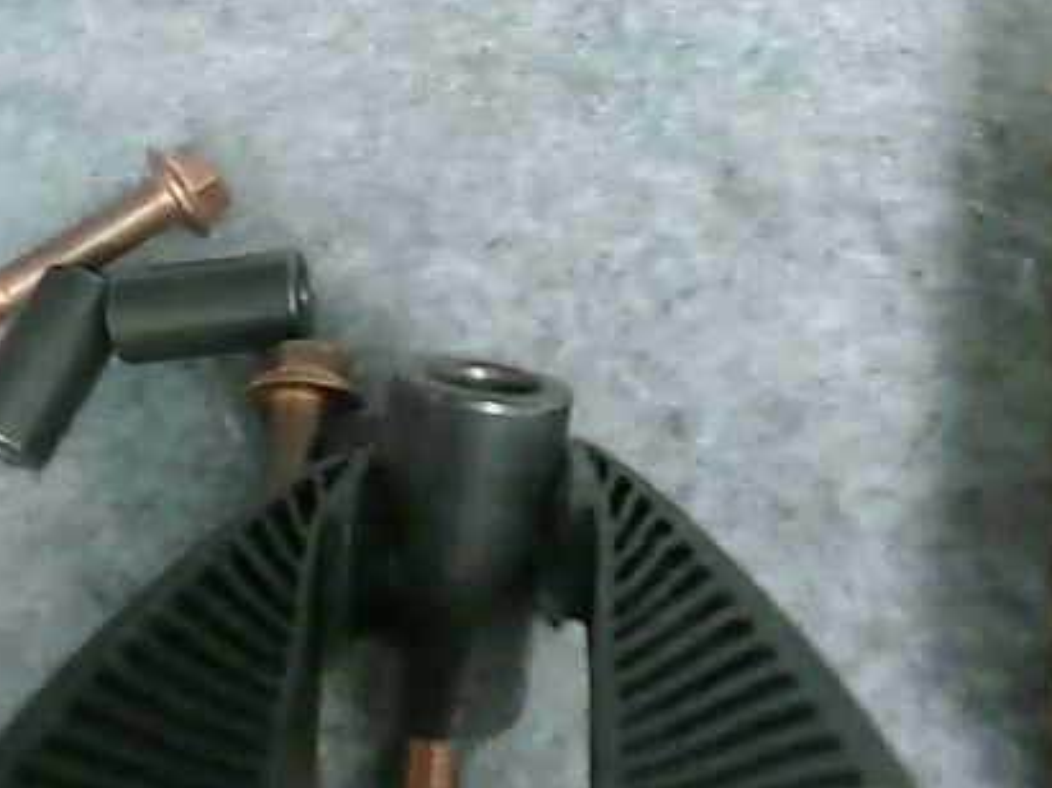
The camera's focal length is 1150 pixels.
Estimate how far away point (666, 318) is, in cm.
20.9
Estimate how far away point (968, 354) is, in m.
0.201
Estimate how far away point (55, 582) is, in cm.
18.8
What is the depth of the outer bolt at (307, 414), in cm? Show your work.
True size ≈ 1.5 cm
Edge pixels: (266, 421), (352, 408)
Size in pixels = √((352 - 266)² + (421 - 408)²) = 87 px
Depth = focal length × true size / size in pixels = 1150 × 1.5 / 87 = 19.8 cm
